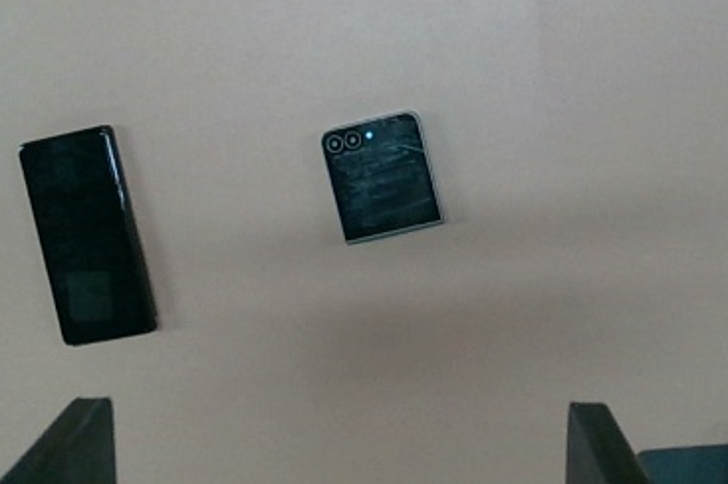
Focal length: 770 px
> What sign is the long slim black phone's horizontal offset from centre if rightward counts as positive, positive or negative?
negative
> With the least rotation, the arm should get the long slim black phone off the edge of the image. Should the camera yaw right or left?
right
